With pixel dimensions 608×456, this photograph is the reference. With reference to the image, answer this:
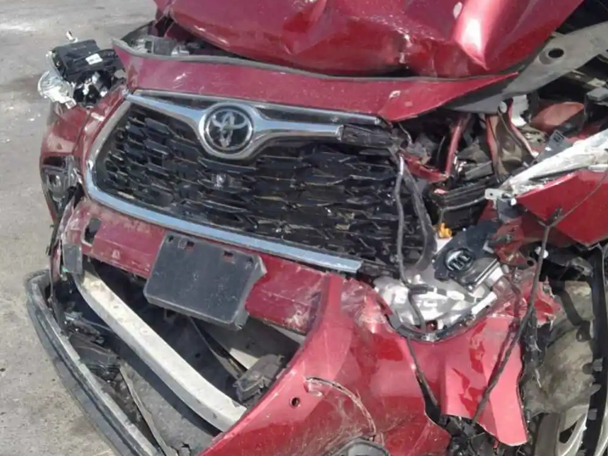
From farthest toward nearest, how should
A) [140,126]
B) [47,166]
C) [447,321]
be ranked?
[47,166], [140,126], [447,321]

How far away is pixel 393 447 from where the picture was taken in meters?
2.07

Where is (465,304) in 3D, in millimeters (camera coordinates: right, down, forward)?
(382, 181, 2134)

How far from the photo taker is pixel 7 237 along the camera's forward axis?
4381mm

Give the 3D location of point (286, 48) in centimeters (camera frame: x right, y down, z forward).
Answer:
(-5, -50, 249)

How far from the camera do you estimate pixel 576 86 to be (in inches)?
99.4

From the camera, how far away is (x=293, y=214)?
2.34 metres

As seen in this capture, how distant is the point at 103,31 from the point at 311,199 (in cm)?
557

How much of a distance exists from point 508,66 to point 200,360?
1.15 meters

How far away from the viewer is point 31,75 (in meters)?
6.51

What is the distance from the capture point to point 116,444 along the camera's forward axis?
2.46 m

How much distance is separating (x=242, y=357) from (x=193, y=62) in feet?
2.83

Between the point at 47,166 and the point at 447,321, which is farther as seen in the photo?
the point at 47,166

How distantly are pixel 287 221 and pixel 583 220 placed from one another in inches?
29.4

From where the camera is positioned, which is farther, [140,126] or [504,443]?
[140,126]

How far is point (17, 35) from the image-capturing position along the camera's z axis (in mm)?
7381

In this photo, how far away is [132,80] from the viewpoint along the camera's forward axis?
2696 millimetres

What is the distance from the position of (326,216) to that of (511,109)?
1.94ft

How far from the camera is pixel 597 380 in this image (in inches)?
93.0

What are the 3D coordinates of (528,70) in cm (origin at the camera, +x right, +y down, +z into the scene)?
(61, -43, 243)

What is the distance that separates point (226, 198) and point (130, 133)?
44 cm

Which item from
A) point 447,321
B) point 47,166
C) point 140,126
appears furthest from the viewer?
point 47,166

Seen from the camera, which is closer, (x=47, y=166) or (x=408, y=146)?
(x=408, y=146)
